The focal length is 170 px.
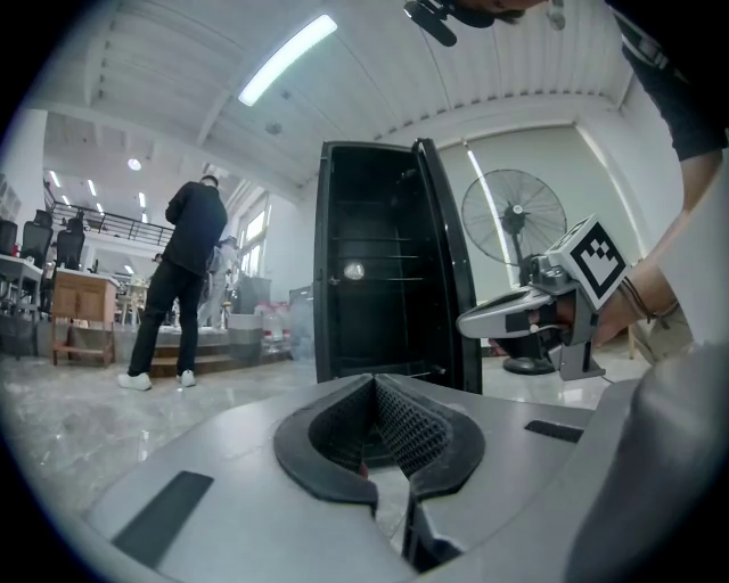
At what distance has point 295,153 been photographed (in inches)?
83.57

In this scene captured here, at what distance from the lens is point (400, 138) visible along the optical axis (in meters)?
1.877

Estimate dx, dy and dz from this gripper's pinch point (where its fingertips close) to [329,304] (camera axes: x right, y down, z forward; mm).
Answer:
(-103, -17, 306)

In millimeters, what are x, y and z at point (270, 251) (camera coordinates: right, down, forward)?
(-2140, -852, 3430)

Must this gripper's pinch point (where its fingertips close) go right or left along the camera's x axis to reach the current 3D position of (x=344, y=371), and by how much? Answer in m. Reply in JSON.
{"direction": "left", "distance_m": 0.084}

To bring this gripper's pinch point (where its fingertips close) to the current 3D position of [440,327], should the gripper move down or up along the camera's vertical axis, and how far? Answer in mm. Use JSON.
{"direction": "down", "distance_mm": 58}

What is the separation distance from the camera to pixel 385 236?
0.775 m

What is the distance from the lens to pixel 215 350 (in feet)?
4.544

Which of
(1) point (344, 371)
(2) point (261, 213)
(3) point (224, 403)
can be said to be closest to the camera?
(1) point (344, 371)

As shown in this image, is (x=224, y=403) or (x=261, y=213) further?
(x=261, y=213)

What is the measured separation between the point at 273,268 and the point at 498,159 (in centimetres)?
408.9

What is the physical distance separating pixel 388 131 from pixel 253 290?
3139mm

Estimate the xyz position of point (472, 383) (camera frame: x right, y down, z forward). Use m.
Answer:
(0.272, 0.245, 0.378)

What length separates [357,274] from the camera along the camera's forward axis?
18.56 inches

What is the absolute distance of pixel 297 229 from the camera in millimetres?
2946

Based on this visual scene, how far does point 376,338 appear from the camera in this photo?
699mm

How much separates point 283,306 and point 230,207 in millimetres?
6294

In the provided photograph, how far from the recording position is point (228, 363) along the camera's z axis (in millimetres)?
1236

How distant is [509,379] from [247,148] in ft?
12.779

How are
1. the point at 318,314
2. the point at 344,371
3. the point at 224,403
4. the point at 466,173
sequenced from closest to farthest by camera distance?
the point at 318,314, the point at 344,371, the point at 224,403, the point at 466,173

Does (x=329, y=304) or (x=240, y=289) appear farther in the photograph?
(x=240, y=289)

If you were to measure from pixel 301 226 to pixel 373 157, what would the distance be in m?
2.745

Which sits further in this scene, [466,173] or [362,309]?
[466,173]

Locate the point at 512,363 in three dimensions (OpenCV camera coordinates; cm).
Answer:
(97.5, 50.4, 91.4)

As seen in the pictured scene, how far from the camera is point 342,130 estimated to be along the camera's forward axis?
1852 mm

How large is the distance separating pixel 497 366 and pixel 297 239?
128.39 inches

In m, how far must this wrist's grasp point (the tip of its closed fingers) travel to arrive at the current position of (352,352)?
0.599
